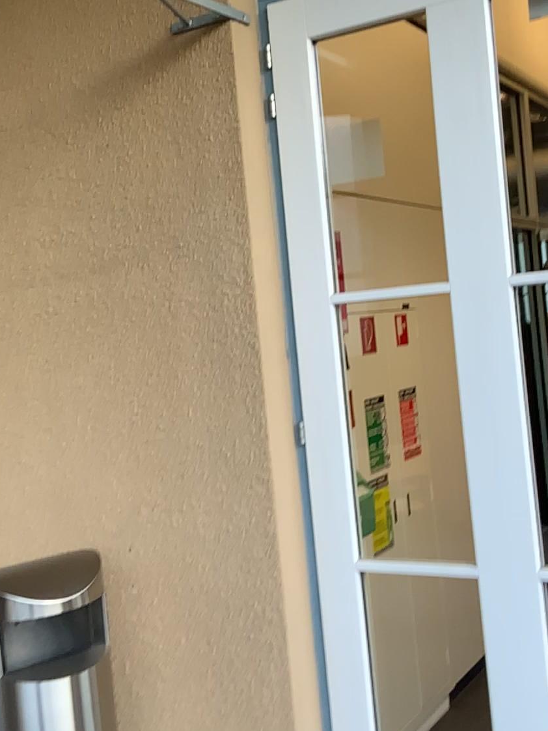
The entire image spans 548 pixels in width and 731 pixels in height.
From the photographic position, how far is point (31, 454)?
343 centimetres

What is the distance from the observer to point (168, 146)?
3.09 metres

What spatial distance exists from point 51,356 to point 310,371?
892 mm

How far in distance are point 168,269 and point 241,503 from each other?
2.39 ft

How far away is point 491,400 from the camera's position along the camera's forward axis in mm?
2835

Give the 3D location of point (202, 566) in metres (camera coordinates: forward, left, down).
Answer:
(3.13, 0.21, 0.60)

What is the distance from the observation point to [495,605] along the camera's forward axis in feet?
9.36

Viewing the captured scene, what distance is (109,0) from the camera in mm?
3153

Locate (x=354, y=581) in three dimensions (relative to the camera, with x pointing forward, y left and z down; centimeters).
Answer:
(314, -24, 64)

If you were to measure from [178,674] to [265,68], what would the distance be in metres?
1.85

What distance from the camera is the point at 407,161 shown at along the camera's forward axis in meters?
4.60

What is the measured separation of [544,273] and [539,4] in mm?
763

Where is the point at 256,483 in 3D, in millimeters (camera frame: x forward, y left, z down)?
(3025, 51, 340)

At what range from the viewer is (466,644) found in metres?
4.34

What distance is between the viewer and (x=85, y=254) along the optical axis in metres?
3.27

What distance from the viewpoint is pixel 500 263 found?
9.20 feet
